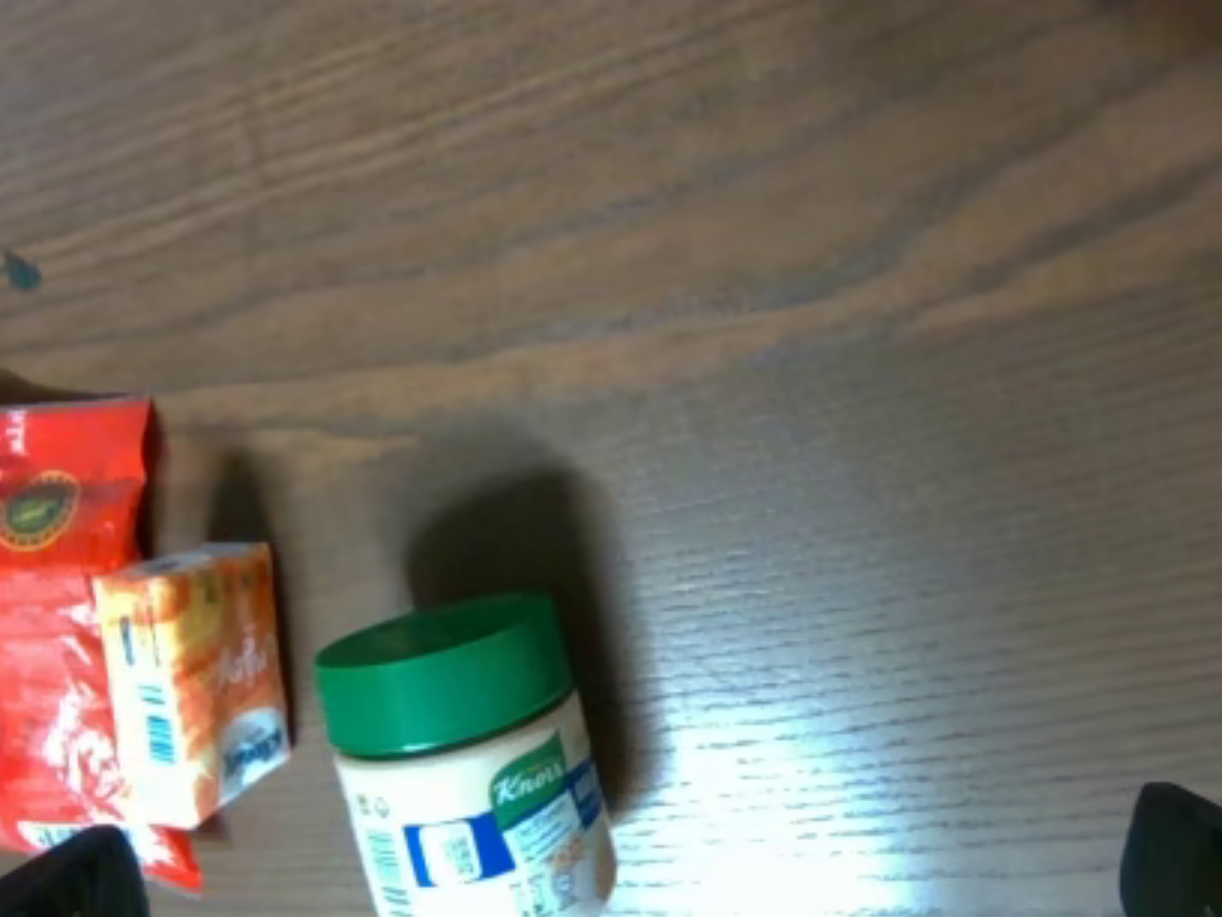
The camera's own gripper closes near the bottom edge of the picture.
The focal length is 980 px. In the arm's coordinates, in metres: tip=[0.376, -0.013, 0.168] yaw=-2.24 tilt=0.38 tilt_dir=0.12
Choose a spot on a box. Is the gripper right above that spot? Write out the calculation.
Box: at (187, 603)
Where the gripper would land: (789, 562)
Offset right in the picture: about -0.165 m
Offset up in the picture: about -0.014 m
Picture right, in the arm's axes = (cos(yaw), sin(yaw)) = (cos(-2.24), sin(-2.24)) = (-0.620, -0.784)
Picture up, in the arm's axes = (-sin(yaw), cos(yaw)) = (0.784, -0.620)
Move = offset right * picture right + offset up * picture up = -0.165 * (-0.620, -0.784) + (-0.014) * (0.784, -0.620) = (0.091, 0.138) m
New position = tip + move = (0.376, -0.013) + (0.091, 0.138) = (0.467, 0.125) m
Distance to move = sqrt(0.091^2 + 0.138^2) = 0.165 m
Lined up (within 0.02 m)? 0.165 >= 0.02, so no
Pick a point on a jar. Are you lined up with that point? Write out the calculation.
Jar: at (447, 690)
Where the gripper would land: (789, 562)
Offset right in the picture: about -0.074 m
Offset up in the picture: about -0.024 m
Picture right, in the arm's axes = (cos(yaw), sin(yaw)) = (cos(-2.24), sin(-2.24)) = (-0.620, -0.784)
Picture up, in the arm's axes = (-sin(yaw), cos(yaw)) = (0.784, -0.620)
Move = offset right * picture right + offset up * picture up = -0.074 * (-0.620, -0.784) + (-0.024) * (0.784, -0.620) = (0.027, 0.073) m
New position = tip + move = (0.376, -0.013) + (0.027, 0.073) = (0.403, 0.060) m
Distance to move = sqrt(0.027^2 + 0.073^2) = 0.078 m
Lined up (within 0.02 m)? 0.078 >= 0.02, so no
